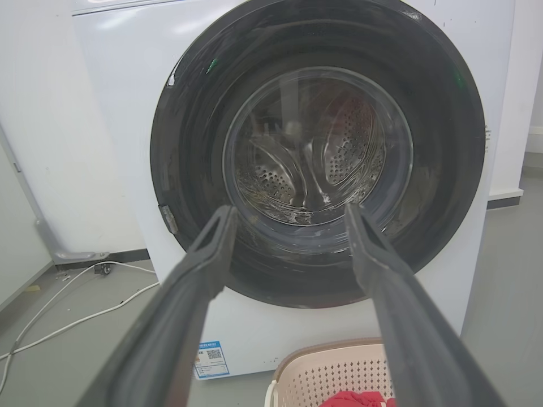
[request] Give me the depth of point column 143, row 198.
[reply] Depth: 18.0 in.
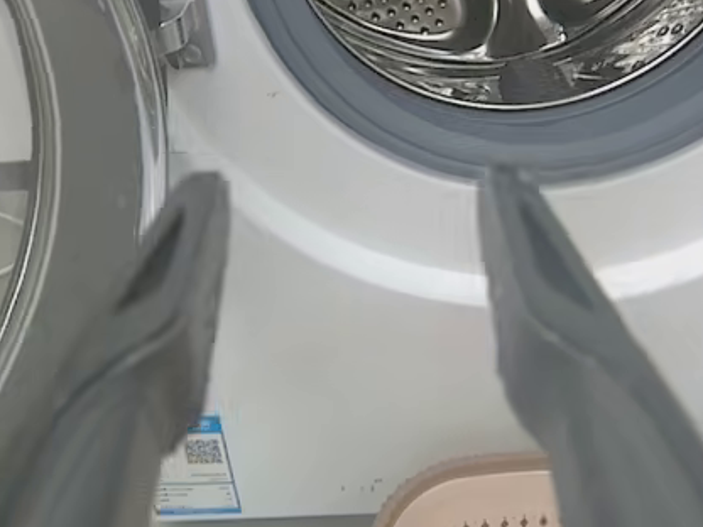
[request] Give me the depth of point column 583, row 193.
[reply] Depth: 20.1 in.
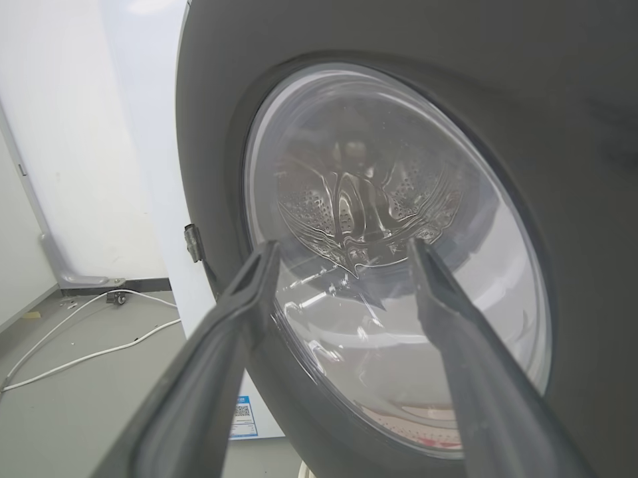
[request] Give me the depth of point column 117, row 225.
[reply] Depth: 43.6 in.
